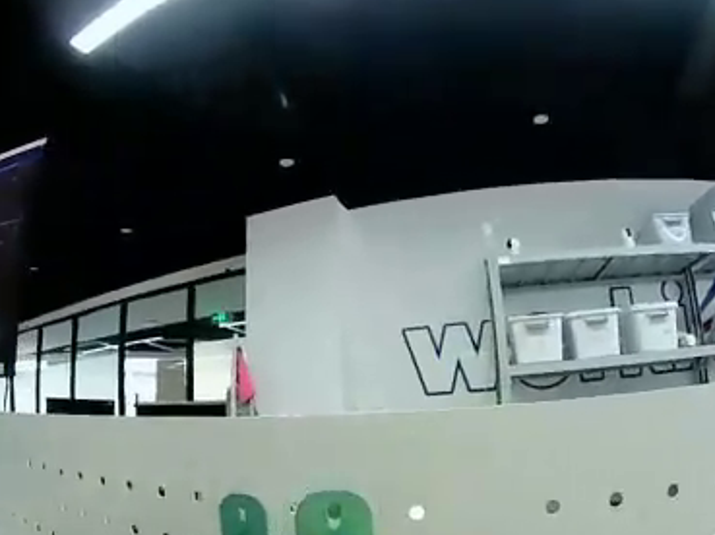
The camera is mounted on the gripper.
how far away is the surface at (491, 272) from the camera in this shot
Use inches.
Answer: 78.7
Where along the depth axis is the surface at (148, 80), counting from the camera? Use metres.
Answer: 1.900
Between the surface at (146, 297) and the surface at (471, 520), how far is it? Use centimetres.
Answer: 459.3
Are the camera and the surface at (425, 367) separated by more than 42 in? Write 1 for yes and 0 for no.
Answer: 1
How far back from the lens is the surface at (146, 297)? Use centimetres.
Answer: 407.1
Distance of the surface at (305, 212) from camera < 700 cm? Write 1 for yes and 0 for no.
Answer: 1
